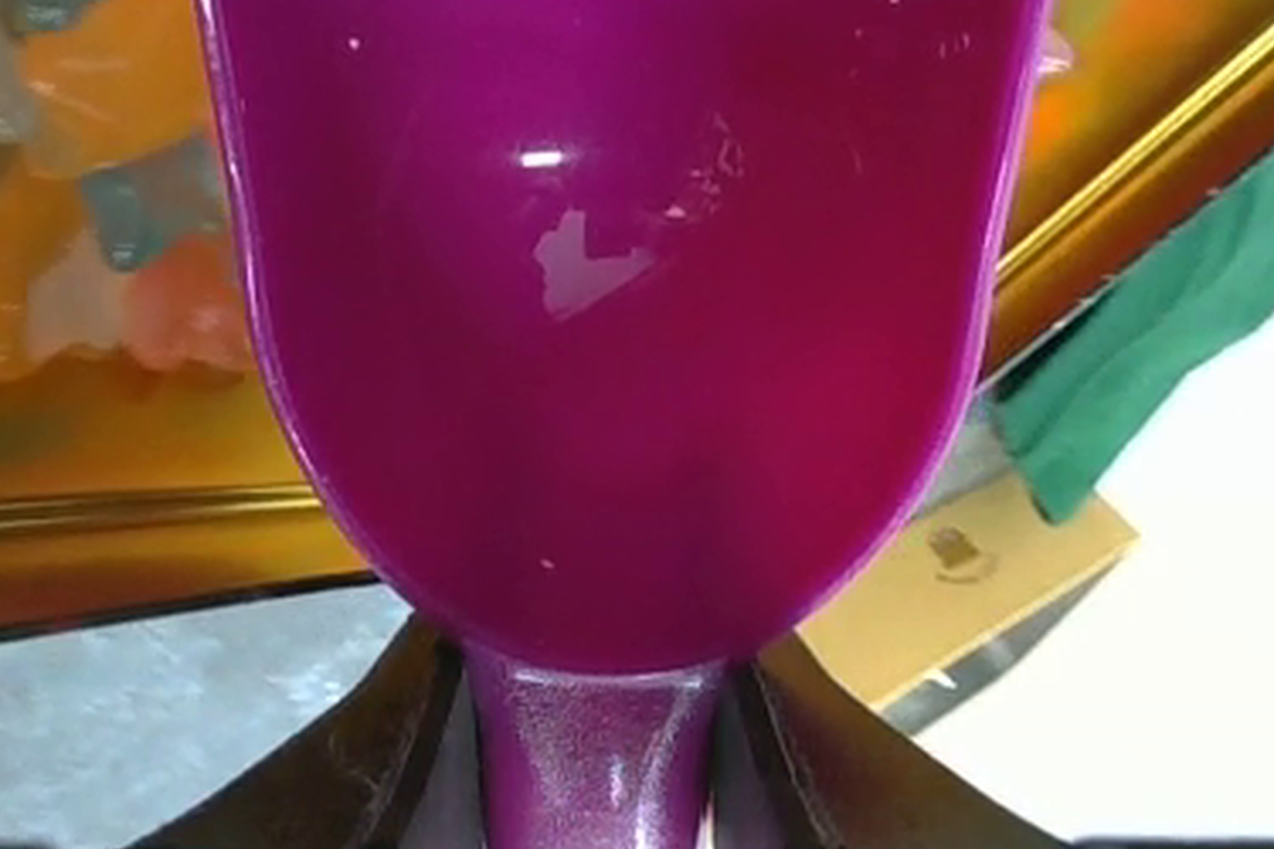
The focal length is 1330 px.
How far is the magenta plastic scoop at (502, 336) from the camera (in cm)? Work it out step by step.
True span ≈ 5.8 cm
Edges: (248, 285), (950, 427)
Apparent span = √((950 − 248)² + (427 − 285)²) = 716 px
Distance = focal length × true span ÷ apparent span = 1330 × 5.8 ÷ 716 = 10.8 cm
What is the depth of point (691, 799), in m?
0.122
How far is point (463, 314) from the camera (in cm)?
10.7
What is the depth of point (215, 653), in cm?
24.7
